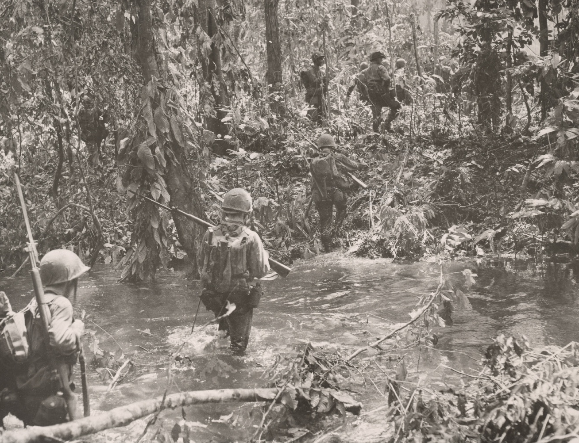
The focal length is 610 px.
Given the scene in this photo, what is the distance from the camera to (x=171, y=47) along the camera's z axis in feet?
39.2

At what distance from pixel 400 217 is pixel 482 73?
3722 millimetres

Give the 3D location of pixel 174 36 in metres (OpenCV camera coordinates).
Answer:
(-3.11, -4.99, 16.61)

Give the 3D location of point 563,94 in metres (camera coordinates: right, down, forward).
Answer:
(4.29, -1.99, 9.59)

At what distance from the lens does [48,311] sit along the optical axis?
365 cm

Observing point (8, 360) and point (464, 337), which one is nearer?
point (8, 360)

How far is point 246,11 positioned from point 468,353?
1558 centimetres

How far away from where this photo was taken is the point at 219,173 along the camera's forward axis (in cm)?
1346

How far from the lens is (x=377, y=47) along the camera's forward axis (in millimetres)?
16076

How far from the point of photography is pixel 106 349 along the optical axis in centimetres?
695

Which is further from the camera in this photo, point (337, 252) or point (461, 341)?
point (337, 252)

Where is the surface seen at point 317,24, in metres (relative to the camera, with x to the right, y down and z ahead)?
(0.77, -5.52, 17.15)

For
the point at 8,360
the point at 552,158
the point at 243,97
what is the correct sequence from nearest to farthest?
the point at 8,360 → the point at 552,158 → the point at 243,97

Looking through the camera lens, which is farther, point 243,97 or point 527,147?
point 243,97

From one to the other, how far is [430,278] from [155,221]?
4250mm

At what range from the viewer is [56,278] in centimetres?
390

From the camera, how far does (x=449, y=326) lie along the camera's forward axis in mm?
6919

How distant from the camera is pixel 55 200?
33.5 feet

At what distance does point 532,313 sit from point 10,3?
298 inches

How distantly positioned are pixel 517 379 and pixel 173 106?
21.1ft

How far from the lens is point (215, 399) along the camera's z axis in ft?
13.4

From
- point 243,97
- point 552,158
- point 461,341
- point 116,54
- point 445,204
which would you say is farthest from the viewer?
point 243,97

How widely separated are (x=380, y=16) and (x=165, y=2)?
10813 millimetres
